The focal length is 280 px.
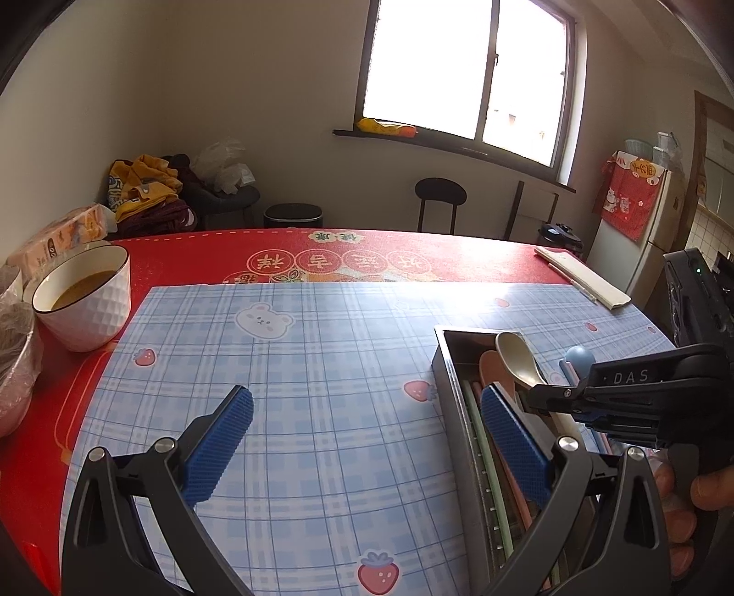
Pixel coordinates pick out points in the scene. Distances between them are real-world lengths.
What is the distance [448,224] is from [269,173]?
34.61 inches

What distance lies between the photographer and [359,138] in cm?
105.1

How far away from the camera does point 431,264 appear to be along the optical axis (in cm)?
45.9

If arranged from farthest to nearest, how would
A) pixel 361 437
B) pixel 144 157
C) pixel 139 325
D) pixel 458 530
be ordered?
pixel 144 157
pixel 139 325
pixel 361 437
pixel 458 530

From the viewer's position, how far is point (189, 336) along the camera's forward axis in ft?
0.829

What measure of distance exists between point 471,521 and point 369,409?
0.120 metres

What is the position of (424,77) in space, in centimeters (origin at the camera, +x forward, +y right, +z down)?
(104.6, 29.4, -113.1)

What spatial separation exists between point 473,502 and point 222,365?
22.9 cm

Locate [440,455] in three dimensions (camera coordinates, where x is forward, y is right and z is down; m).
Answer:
(0.186, 0.057, 0.113)

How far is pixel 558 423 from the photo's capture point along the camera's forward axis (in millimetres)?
162

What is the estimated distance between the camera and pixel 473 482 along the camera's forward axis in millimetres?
135

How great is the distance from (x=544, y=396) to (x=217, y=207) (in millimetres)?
953

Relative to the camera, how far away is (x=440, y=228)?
1.339 meters

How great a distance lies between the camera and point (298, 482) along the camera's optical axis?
15.8 centimetres

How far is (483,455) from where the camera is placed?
18.3cm

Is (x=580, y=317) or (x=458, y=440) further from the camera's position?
(x=580, y=317)

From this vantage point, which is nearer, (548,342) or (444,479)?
(444,479)

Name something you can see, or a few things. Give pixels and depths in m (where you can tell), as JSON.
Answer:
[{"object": "plastic-wrapped dish", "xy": [14, 366]}, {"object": "red cloth", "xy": [192, 256], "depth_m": 0.392}, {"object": "tissue pack", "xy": [55, 239]}, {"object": "stool", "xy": [440, 196], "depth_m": 1.193}, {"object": "notebook", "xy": [583, 282], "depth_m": 0.480}, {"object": "bin", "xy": [293, 215], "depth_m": 1.009}]
